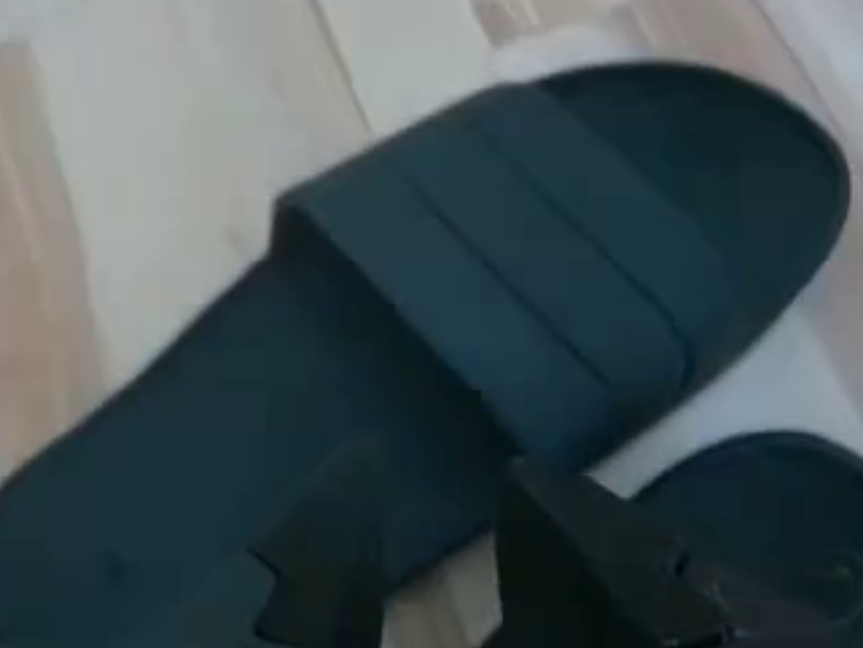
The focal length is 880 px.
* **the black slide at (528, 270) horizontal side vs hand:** right
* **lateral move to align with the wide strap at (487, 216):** 1.8 cm to the right
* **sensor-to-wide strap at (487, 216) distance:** 18.8 cm
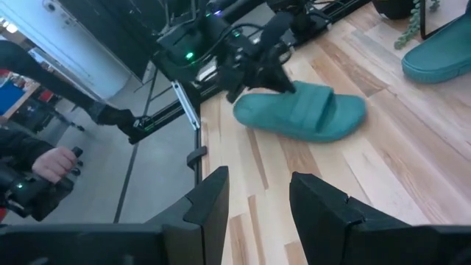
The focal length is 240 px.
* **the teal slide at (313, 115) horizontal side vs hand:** right
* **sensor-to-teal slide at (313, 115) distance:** 40.0 cm
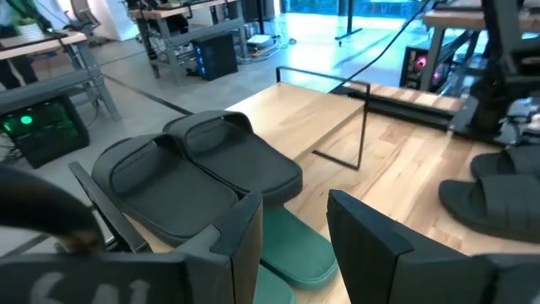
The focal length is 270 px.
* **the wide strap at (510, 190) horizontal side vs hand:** right
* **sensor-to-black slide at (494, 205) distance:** 38.8 cm
